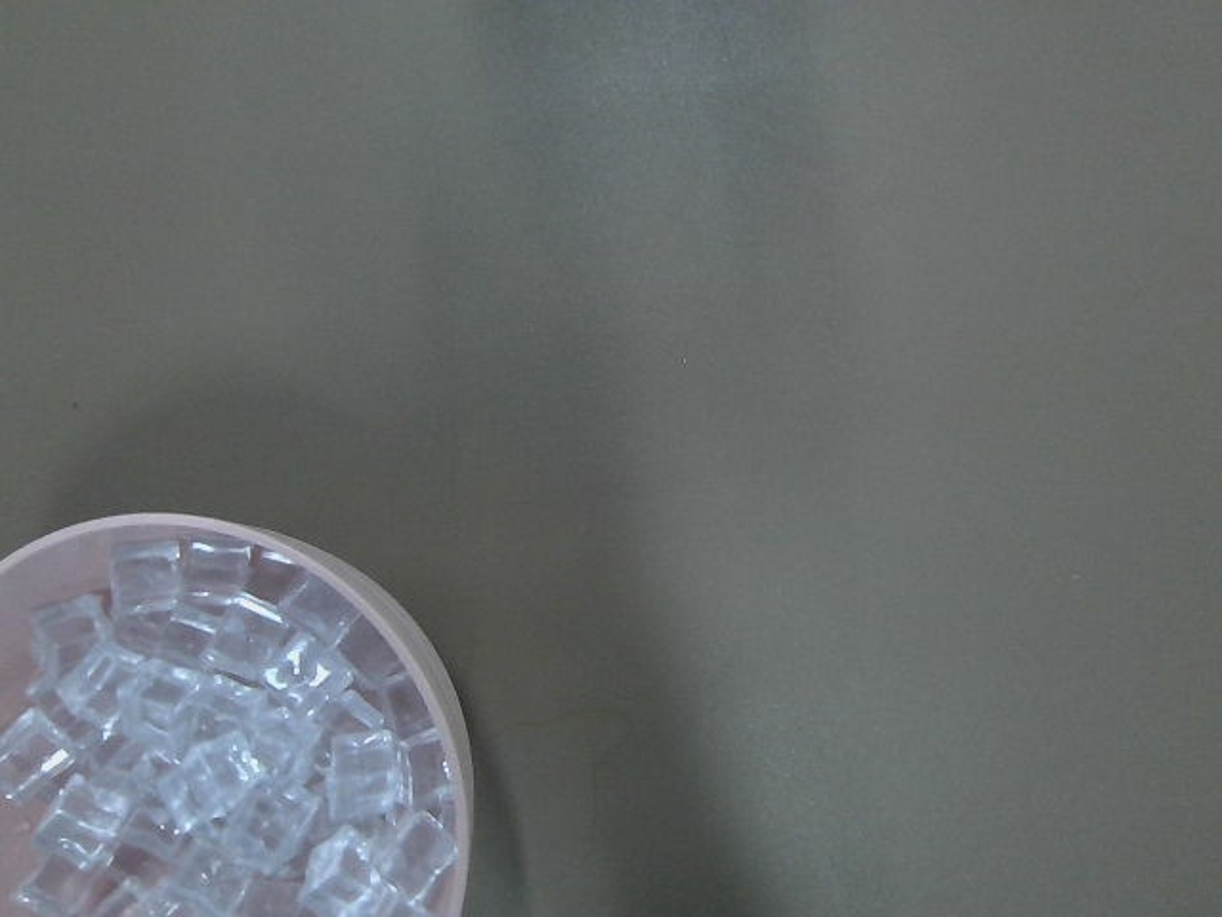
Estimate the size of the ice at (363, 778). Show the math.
True span ≈ 2.9 cm
Opposite edges: (358, 735), (369, 816)
Span in pixels = √((369 - 358)² + (816 - 735)²) = 82 px
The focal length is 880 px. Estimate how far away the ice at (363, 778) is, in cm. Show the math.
Distance from the camera = focal length × true span / span in pixels = 880 × 2.9 / 82 = 31.1 cm
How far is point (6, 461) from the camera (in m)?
0.387
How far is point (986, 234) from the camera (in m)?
0.349
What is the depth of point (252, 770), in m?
0.312
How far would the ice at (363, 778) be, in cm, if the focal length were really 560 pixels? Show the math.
Distance from the camera = focal length × true span / span in pixels = 560 × 2.9 / 82 = 19.8 cm
